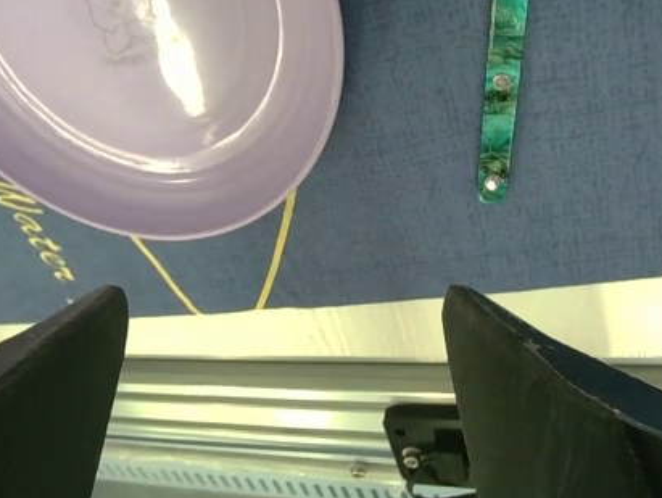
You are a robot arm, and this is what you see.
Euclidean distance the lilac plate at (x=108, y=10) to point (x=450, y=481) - 12.9 in
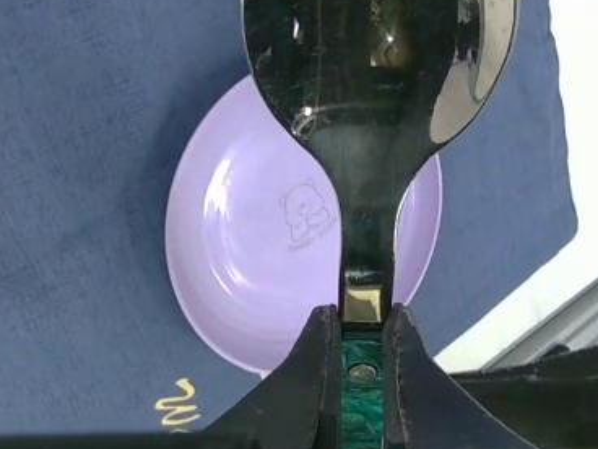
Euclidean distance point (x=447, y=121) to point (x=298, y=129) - 1.0 in
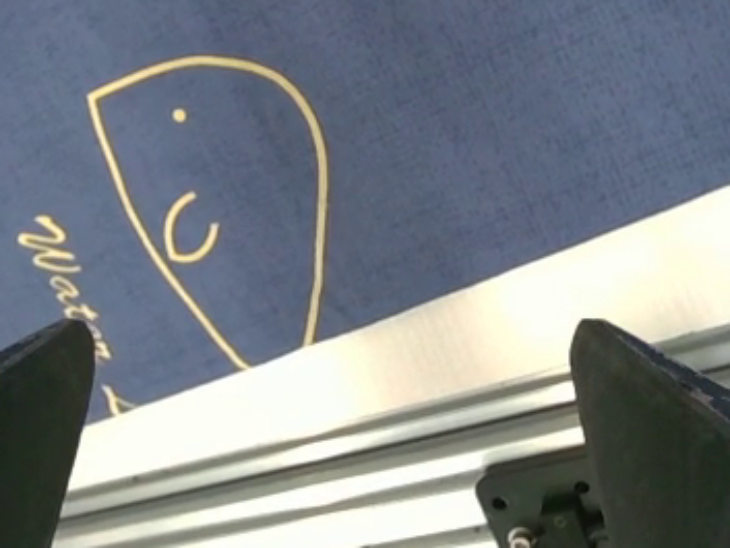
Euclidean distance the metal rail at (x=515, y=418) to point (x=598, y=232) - 3.9 in
